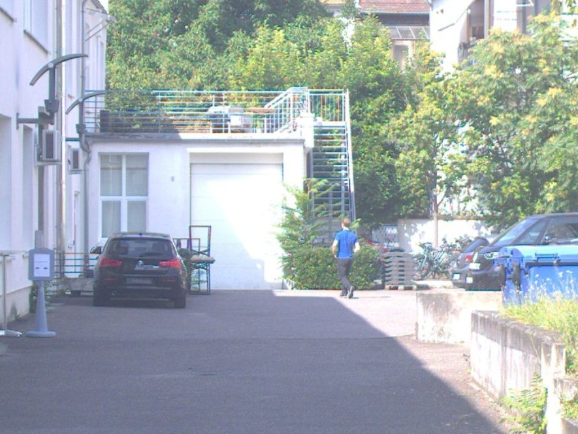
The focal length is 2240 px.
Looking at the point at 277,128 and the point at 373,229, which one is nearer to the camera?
the point at 373,229

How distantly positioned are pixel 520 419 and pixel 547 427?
1.97m

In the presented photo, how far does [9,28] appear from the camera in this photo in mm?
31211

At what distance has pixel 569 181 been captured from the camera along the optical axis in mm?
64584

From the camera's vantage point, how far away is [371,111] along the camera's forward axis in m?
69.4

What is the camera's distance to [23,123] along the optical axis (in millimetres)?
34592

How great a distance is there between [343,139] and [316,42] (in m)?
6.29

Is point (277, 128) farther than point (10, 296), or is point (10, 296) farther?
point (277, 128)

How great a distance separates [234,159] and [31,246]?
959 inches

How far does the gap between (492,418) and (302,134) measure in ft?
130

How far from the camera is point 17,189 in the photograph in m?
34.6

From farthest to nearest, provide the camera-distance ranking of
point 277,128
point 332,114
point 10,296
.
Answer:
point 277,128
point 332,114
point 10,296

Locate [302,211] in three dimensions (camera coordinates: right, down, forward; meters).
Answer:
(0.34, -0.14, 58.76)

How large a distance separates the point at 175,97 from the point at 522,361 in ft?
196

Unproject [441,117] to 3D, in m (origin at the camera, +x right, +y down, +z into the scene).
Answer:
(4.45, -2.85, 65.00)

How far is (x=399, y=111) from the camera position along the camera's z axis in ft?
228

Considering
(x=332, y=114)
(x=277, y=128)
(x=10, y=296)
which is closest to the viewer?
(x=10, y=296)

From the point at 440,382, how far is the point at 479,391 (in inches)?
43.7

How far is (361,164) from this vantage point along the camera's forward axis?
66947 millimetres

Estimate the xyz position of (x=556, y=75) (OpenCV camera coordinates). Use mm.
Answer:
(7676, -4033, 64326)

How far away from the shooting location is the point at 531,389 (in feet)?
55.7

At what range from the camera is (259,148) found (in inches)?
2295
